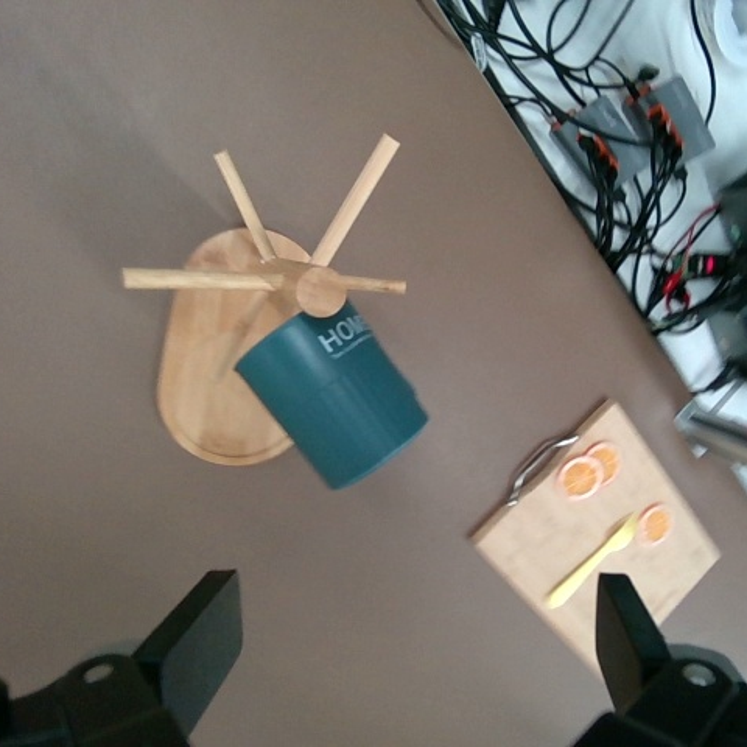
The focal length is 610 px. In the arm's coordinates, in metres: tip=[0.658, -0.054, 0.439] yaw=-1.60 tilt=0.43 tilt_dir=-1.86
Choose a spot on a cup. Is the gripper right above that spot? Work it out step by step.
Cup: pixel (335, 405)
Spot straight below the gripper: (294, 428)
Error right in the image ≈ 0.021 m
Error up in the image ≈ 0.015 m
Image right, in the arm's axes = (cos(yaw), sin(yaw)) = (cos(-1.60), sin(-1.60)) = (-0.029, -1.000)
Image up, in the arm's axes = (-sin(yaw), cos(yaw)) = (1.000, -0.029)
Move = error right · image right + error up · image up = 0.021 · (-0.029, -1.000) + 0.015 · (1.000, -0.029) = (0.014, -0.021) m
Target = tip + move = (0.658, -0.054) + (0.014, -0.021) = (0.672, -0.075) m
Distance to move = √(0.014² + (-0.021)²) = 0.025 m
Lined up (within 0.02 m)? 0.025 ≥ 0.02, so no
